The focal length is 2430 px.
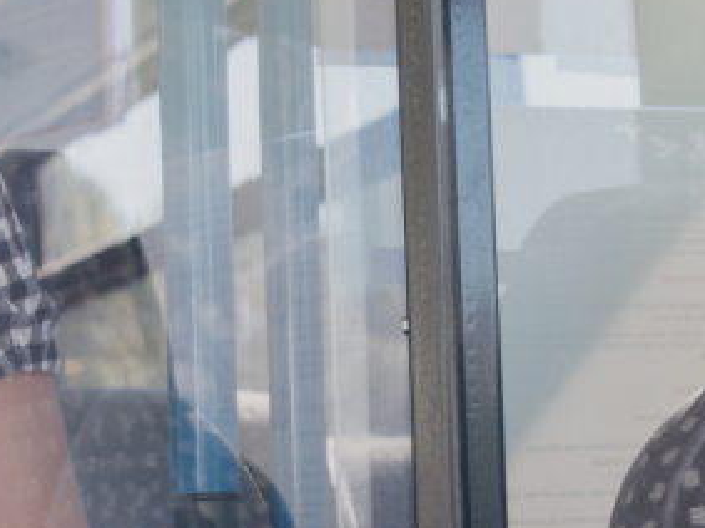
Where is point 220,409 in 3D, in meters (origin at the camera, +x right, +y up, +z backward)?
(-0.05, -0.06, -1.01)

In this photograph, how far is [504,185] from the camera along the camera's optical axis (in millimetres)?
1642

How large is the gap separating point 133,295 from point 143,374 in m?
0.03

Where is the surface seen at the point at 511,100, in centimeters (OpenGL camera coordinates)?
(11, 11, -164)

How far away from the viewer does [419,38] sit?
107 cm

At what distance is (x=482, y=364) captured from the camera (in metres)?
1.07

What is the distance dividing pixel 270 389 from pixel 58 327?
4.2 inches

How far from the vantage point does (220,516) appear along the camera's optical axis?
1.01 meters

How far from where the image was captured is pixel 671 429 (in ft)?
5.12

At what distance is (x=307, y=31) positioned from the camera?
1058 mm

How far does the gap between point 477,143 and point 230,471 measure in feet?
0.61

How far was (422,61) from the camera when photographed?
41.9 inches

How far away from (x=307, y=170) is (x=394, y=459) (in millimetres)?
134

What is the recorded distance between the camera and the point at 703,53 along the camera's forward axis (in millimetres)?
1700

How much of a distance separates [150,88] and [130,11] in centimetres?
3

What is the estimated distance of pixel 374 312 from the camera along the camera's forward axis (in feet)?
3.50

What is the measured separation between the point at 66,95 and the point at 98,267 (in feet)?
0.23

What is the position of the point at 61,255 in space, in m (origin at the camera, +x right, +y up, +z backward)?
(-0.12, 0.00, -0.98)
